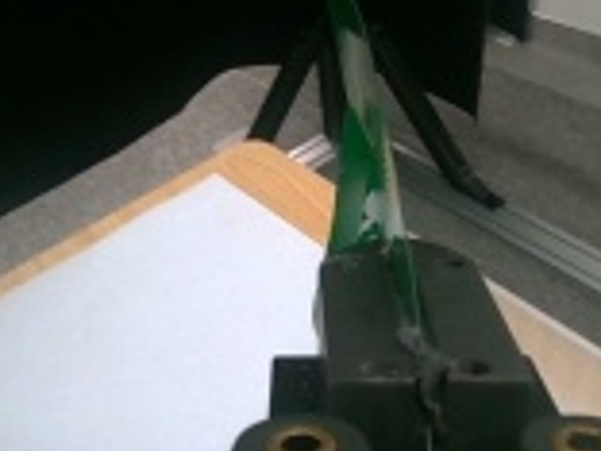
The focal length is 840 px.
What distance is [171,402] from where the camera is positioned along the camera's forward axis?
0.483 meters

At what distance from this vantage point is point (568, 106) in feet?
5.848

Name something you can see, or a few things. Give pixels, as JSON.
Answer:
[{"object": "pouch", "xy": [348, 163]}]

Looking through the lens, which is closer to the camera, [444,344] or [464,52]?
[444,344]

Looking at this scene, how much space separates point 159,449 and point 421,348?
0.399 m

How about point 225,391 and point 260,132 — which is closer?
point 225,391

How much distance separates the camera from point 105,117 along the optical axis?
164.5 centimetres

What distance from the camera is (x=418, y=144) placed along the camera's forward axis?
1.740m

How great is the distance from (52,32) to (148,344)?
3.524 feet

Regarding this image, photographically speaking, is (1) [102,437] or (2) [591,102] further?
(2) [591,102]

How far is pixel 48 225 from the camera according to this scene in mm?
1664

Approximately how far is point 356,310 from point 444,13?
4.739 ft

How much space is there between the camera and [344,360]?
0.086 m

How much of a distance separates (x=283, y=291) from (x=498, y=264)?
3.259 ft

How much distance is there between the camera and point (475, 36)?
1.445 metres

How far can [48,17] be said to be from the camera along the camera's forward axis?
144.0cm

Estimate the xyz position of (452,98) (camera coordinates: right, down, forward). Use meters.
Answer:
(0.287, -0.239, 1.584)

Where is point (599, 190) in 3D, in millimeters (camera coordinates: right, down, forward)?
(563, -65, 1569)
